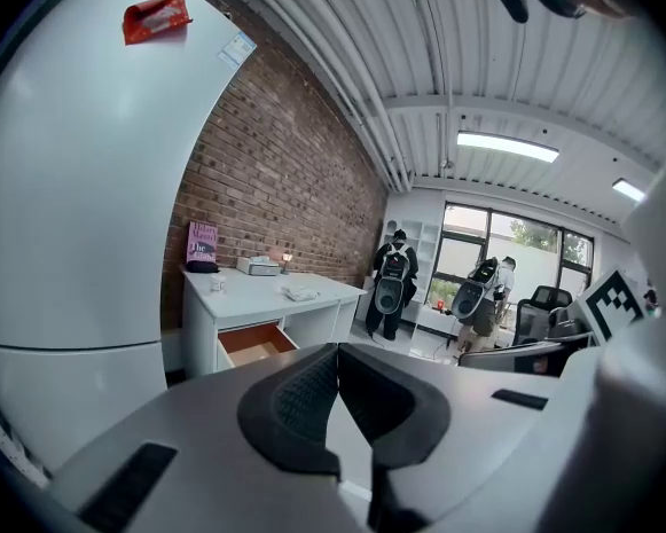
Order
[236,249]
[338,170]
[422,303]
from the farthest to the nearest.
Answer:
1. [422,303]
2. [338,170]
3. [236,249]

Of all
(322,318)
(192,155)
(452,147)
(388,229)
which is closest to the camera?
(192,155)

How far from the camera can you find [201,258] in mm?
774

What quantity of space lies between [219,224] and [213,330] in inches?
26.14

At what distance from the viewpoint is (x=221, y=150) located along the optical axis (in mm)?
768

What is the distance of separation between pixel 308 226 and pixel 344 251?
32.43 inches

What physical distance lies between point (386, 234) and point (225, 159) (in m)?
2.91

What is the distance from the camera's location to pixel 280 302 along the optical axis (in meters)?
0.68

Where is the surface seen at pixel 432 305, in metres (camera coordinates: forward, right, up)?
(3.213, 2.037, -0.808)

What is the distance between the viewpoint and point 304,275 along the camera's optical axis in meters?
1.52

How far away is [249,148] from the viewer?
0.90 metres

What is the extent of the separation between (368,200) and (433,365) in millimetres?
2775

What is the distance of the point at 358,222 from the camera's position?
2445 millimetres

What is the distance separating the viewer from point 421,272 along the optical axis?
9.435ft

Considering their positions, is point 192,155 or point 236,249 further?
point 236,249

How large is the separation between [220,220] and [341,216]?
1388 millimetres

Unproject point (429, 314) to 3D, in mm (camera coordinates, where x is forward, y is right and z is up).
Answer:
(2949, 1805, -915)

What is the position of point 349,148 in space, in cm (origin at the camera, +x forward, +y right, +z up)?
(181.3, 18.7, 140.8)

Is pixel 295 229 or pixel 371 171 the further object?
pixel 371 171

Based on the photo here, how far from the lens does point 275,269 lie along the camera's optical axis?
1.14 meters

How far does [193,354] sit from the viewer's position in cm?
64.0

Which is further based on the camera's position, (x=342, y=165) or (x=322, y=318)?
(x=342, y=165)

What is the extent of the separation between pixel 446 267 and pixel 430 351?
1795 millimetres
